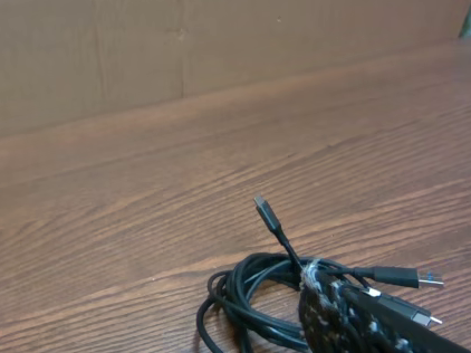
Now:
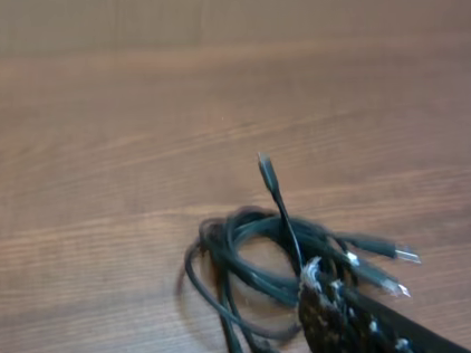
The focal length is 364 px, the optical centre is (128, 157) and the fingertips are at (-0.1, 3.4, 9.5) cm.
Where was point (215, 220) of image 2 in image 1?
[225, 273]
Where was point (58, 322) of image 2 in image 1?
out of view
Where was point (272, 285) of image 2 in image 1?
[294, 338]
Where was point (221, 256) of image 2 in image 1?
[234, 311]
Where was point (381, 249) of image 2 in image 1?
[403, 280]
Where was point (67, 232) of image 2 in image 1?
[73, 309]
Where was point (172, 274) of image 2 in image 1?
[187, 339]
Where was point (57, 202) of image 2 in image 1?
[61, 277]
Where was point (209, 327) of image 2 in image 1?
out of view
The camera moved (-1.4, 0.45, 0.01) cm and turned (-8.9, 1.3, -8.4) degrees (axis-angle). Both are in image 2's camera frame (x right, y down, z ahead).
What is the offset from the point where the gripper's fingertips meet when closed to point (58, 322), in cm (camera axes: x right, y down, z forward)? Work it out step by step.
Same point in image 1: out of view, so can't triangulate
Depth ≈ 24.7 cm
Right of the camera = (x - centre x) * depth / focal length = (58 - 128) * 24.7 / 364 = -4.8 cm
Down from the camera = (y - centre y) * depth / focal length = (322 - 157) * 24.7 / 364 = 11.2 cm
Offset = (right, down, depth) - fingertips = (-4.8, 11.2, 24.7) - (-0.1, 3.4, 9.5) = (-4.7, 7.8, 15.2) cm
Would the fingertips close on that exact spot? no
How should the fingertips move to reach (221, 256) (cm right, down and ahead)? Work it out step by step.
Same point in image 1: (234, 311)
Lens distortion: small
With the camera's turn undone = (234, 311) rotated by (8.9, -1.3, 8.4) degrees = (202, 260)
Parallax in x = 202 - 221 = -19 px
Pixels from centre = 202 - 128 = 74 px
Depth = (focal length * move right - pixels from centre * move ahead) / parallax = (364 * (-1.4) - 74 * 0.01) / (-19) = (-509.6 - 0.74) / (-19) = -510.34 / (-19) = 26.9 cm
Right of the camera ≈ 7.0 cm
Down from the camera ≈ 7.4 cm
Offset = (right, down, depth) - fingertips = (7.0, 7.4, 26.9) - (-0.1, 3.4, 9.5) = (7.1, 4.0, 17.4) cm
Would the fingertips close on that exact spot? no
